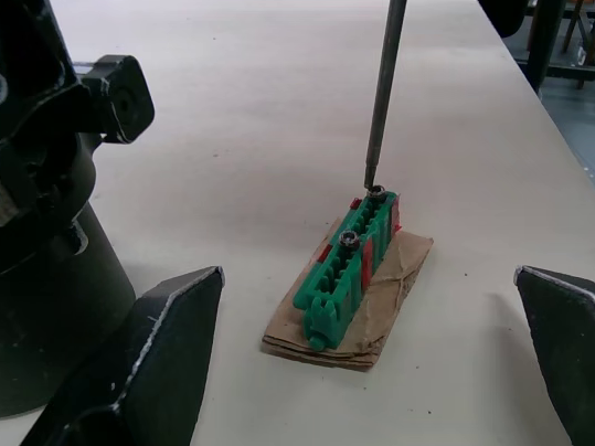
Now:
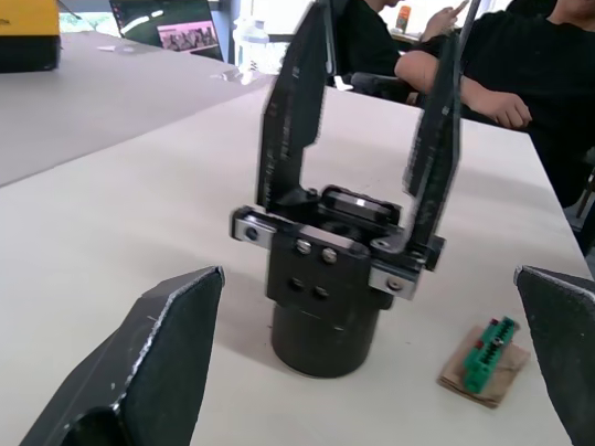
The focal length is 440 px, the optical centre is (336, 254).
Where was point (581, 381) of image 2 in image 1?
on the gripper
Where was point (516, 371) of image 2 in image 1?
[406, 282]
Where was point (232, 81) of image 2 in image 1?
out of view
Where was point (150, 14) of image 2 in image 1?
out of view
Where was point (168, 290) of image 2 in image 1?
on the gripper
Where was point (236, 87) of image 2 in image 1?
out of view
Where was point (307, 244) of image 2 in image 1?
out of view
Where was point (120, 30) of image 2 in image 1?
out of view
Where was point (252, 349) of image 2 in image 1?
out of view
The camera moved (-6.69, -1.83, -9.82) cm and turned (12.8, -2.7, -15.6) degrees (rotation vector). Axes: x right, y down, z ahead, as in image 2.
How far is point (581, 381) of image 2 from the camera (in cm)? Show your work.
Same point in image 1: it moves with the camera, so can't triangulate
Estimated depth ≈ 7.4 cm
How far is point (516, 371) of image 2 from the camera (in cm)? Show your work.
Same point in image 1: (406, 282)
Lens distortion: small
With the camera's turn undone = (406, 282) rotated by (-12.8, 2.7, 15.6) degrees = (406, 405)
Disparity in x = 406 − 516 = -110 px
Pixels from centre = 406 − 336 = 70 px
Depth = (focal length × move right − pixels from centre × move ahead) ÷ disparity = (440 × (-6.69) − 70 × (-9.82)) ÷ (-110) = (-2943.6 − (-687.4)) ÷ (-110) = -2256.2 ÷ (-110) = 20.5 cm
